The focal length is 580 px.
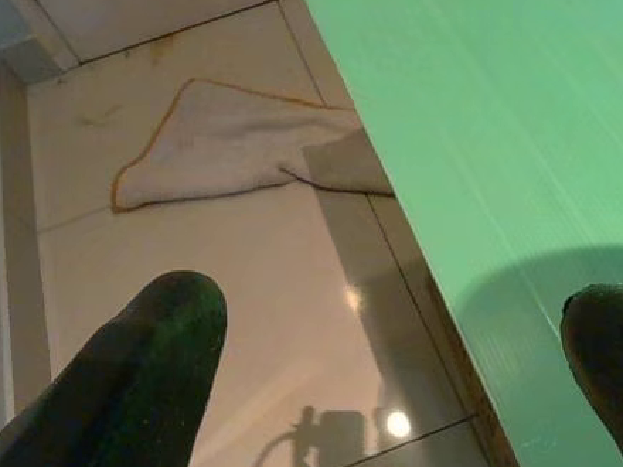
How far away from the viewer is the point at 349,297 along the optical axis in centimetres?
83.6

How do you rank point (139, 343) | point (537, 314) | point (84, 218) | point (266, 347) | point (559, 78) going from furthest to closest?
point (84, 218) → point (266, 347) → point (559, 78) → point (537, 314) → point (139, 343)

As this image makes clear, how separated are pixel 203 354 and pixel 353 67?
0.964ft

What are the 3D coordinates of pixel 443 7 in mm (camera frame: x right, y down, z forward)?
(85, -145, 371)

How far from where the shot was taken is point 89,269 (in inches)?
36.80

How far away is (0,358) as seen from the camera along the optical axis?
811 mm

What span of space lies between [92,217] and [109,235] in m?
0.052

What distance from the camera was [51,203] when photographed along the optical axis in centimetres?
101.3

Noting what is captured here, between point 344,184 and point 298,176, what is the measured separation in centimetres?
7.8

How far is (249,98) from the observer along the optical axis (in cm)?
102.7

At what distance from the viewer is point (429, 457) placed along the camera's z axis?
70.4 cm

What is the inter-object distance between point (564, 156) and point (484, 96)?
60 millimetres

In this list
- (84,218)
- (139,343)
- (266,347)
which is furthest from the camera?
(84,218)

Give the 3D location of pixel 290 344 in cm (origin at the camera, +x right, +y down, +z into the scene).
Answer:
(-2.9, 15.9, 82.2)

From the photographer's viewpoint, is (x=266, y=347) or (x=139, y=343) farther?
(x=266, y=347)

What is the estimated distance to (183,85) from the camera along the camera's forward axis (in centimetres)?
107.9

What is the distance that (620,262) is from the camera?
9.75 inches

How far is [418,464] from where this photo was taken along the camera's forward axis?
2.304 feet

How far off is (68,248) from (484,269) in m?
0.845

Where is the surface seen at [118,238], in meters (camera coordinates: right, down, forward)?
(-0.309, 0.009, 0.950)

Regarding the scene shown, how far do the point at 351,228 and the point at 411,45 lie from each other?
0.535 meters

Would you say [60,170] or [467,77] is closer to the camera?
[467,77]

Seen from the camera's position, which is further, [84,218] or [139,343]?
[84,218]
